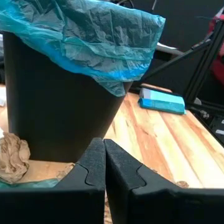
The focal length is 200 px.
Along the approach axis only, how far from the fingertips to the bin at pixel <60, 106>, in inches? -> 4.5
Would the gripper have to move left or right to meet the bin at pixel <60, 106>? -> left
